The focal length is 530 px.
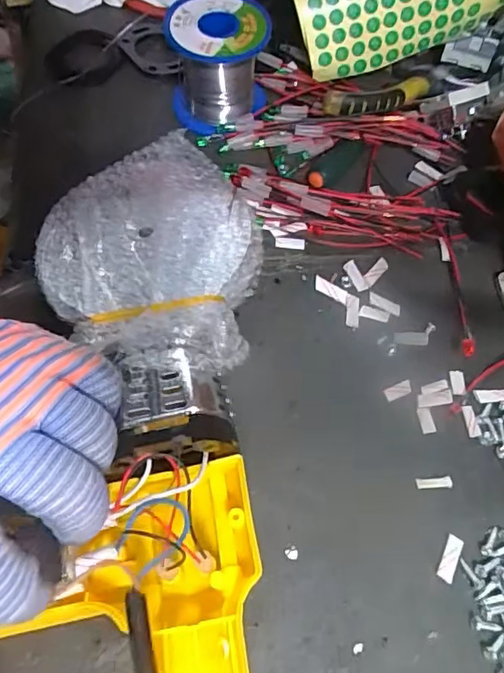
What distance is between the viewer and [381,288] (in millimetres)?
311

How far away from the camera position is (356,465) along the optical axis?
269 millimetres

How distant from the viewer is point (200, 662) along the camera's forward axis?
8.14 inches

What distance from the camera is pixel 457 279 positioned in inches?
12.47

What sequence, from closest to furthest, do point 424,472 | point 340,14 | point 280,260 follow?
point 424,472, point 280,260, point 340,14

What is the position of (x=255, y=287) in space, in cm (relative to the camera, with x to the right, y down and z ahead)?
(0.2, -2.8, 30.4)

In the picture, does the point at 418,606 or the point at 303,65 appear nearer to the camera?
the point at 418,606

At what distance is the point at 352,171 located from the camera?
13.70 inches

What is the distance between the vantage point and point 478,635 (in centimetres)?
23.8

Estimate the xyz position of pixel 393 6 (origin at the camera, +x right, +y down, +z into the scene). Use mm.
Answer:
(98, -228, 352)

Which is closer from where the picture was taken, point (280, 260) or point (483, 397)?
point (483, 397)

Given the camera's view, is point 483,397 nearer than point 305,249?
Yes

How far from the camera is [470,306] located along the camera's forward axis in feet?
1.014

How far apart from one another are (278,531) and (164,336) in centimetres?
10.6

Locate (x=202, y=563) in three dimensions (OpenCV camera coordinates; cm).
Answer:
(-1.9, 8.9, 21.5)

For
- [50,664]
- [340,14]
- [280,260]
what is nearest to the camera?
[50,664]

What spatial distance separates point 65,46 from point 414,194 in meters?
0.299

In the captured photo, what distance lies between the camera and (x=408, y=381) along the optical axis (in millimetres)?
285

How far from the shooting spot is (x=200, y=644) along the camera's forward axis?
0.685 feet

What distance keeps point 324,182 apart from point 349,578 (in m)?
0.226

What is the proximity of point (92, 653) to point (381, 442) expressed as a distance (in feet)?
0.520

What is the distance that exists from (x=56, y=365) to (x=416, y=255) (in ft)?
0.731

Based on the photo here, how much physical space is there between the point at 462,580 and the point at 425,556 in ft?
0.061
